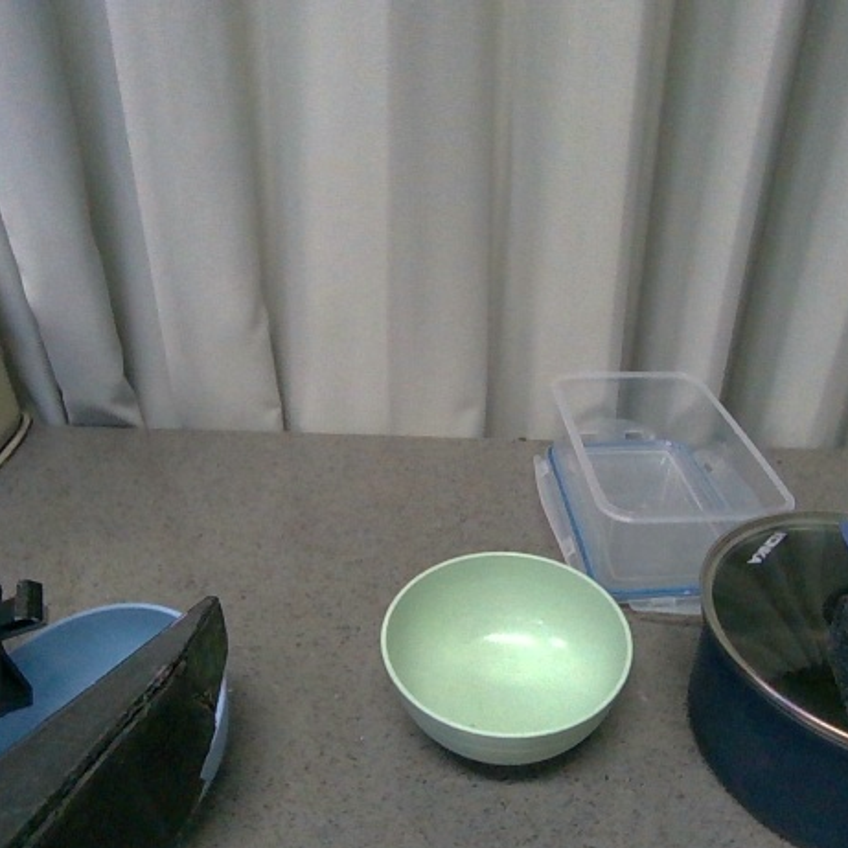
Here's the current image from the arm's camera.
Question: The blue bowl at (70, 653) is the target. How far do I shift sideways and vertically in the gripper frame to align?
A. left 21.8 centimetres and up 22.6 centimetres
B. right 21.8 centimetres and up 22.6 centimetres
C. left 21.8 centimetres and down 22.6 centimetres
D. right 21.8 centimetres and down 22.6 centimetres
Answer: C

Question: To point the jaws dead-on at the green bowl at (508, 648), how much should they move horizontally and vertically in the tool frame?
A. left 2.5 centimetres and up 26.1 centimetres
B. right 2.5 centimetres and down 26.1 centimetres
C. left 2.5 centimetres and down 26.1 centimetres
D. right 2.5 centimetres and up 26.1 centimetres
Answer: B

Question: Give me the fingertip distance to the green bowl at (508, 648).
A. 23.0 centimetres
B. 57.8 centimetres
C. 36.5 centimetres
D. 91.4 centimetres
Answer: C

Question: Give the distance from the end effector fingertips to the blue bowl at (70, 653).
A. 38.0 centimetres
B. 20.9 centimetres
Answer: A

